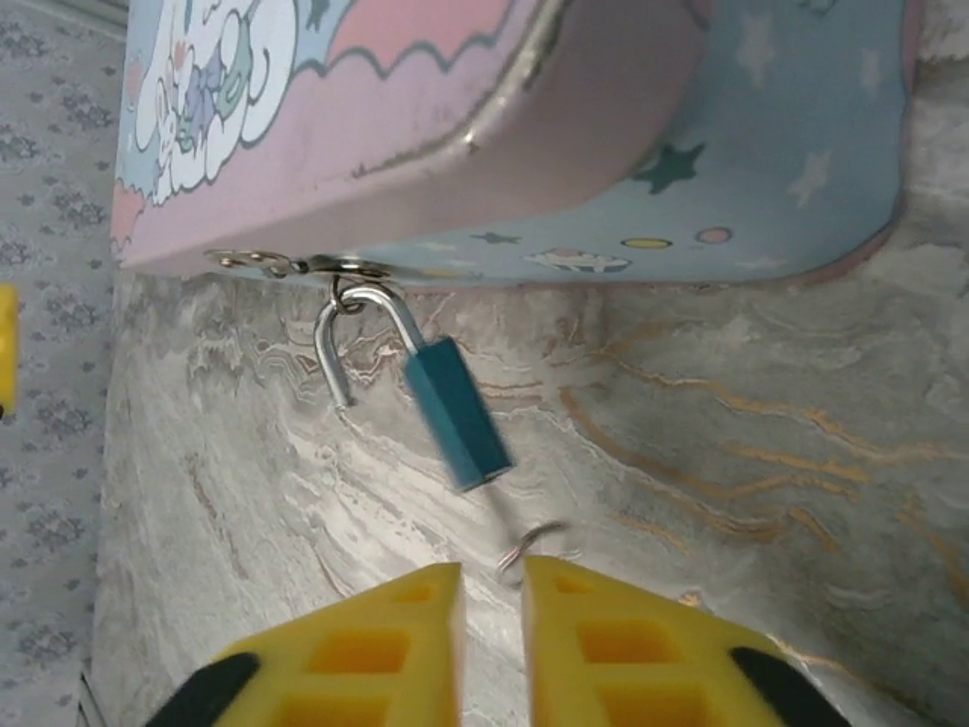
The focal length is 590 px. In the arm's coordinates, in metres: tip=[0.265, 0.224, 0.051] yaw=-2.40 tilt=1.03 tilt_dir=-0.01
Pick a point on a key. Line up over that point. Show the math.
Key: pixel (529, 541)
Going straight down, the gripper lands at: (631, 563)
Offset right in the image ≈ -0.028 m
Offset up in the image ≈ 0.002 m
Image right, in the arm's axes = (cos(yaw), sin(yaw)) = (cos(-2.40), sin(-2.40)) = (-0.737, -0.675)
Image up, in the arm's axes = (-sin(yaw), cos(yaw)) = (0.675, -0.737)
Move = offset right × image right + offset up × image up = -0.028 × (-0.737, -0.675) + 0.002 × (0.675, -0.737) = (0.022, 0.017) m
Goal = tip + move = (0.265, 0.224) + (0.022, 0.017) = (0.287, 0.241) m
Distance to move = √(0.022² + 0.017²) = 0.028 m
Already lined up (within 0.02 m)? 0.028 ≥ 0.02, so no
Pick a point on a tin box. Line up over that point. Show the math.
Tin box: pixel (604, 135)
Going straight down, the gripper lands at: (631, 563)
Offset right in the image ≈ 0.047 m, after correcting for the viewing angle (in raw pixels, the point is left of the landing spot)
Offset up in the image ≈ 0.047 m
Image right, in the arm's axes = (cos(yaw), sin(yaw)) = (cos(-2.40), sin(-2.40)) = (-0.737, -0.675)
Image up, in the arm's axes = (-sin(yaw), cos(yaw)) = (0.675, -0.737)
Move = offset right × image right + offset up × image up = 0.047 × (-0.737, -0.675) + 0.047 × (0.675, -0.737) = (-0.003, -0.066) m
Goal = tip + move = (0.265, 0.224) + (-0.003, -0.066) = (0.262, 0.158) m
Distance to move = √((-0.003)² + (-0.066)²) = 0.066 m
Already lined up (within 0.02 m)? 0.066 ≥ 0.02, so no
